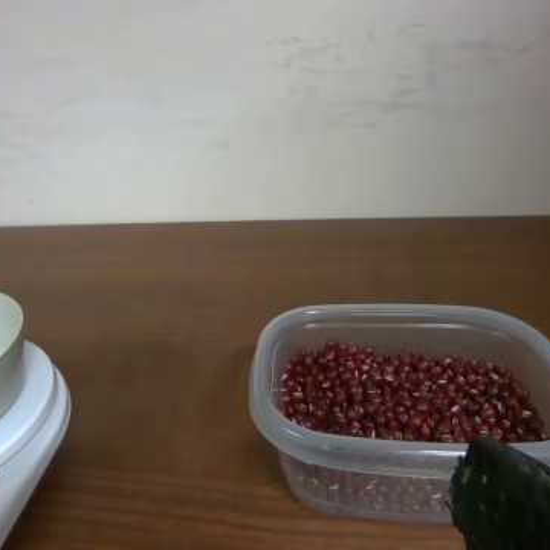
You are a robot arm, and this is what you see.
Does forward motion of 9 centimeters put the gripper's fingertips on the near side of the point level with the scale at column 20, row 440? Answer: Yep
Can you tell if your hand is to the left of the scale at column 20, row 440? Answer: Nope
